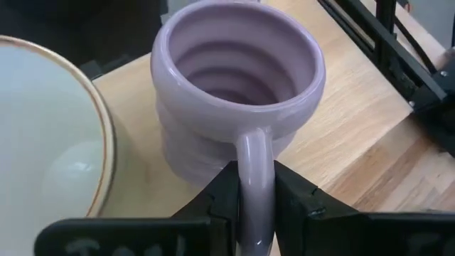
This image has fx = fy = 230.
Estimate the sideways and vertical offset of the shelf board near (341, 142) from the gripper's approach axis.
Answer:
3.9 inches to the right, 1.4 inches down.
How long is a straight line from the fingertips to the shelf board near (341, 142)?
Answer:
6.0 inches.
